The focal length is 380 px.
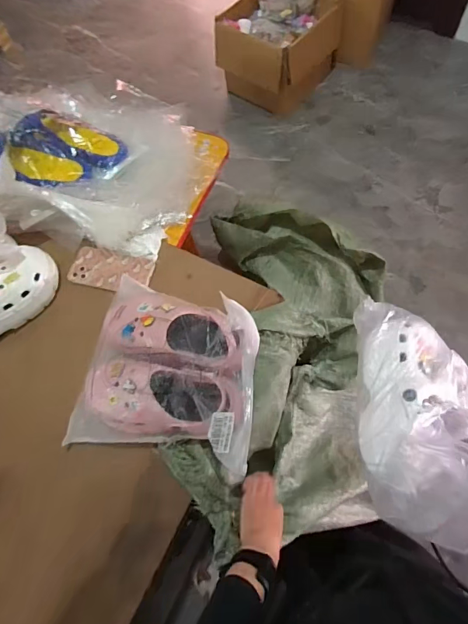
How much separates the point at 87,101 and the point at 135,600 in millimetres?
1018

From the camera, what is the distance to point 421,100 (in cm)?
178.1

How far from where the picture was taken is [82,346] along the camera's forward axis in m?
0.772

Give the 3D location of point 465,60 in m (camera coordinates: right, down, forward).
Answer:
(1.120, -1.215, 1.600)

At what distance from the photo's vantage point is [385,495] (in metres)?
0.407

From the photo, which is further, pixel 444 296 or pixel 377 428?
pixel 444 296

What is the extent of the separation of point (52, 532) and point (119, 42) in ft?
7.464

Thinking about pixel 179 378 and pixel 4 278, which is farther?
pixel 4 278

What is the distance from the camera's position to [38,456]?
2.323 feet

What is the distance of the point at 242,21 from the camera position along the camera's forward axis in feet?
4.994

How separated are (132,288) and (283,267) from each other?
0.387 m

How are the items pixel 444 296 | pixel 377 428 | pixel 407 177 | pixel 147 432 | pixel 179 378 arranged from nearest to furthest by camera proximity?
1. pixel 377 428
2. pixel 179 378
3. pixel 147 432
4. pixel 444 296
5. pixel 407 177

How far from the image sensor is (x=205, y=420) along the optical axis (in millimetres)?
602

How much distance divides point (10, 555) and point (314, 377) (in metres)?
0.565

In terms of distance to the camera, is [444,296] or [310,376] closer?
[310,376]

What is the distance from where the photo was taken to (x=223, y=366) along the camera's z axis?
0.616m

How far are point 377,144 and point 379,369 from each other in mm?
1510

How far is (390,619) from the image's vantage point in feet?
1.188

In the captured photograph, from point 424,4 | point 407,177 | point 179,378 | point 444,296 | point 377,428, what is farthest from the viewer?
point 424,4

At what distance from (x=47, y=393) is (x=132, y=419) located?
194mm

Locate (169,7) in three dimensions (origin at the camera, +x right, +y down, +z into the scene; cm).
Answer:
(-33.6, -165.8, 202.5)

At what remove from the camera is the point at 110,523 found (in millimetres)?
655

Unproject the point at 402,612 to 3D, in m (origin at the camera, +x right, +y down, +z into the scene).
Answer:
(0.165, 0.287, 0.365)
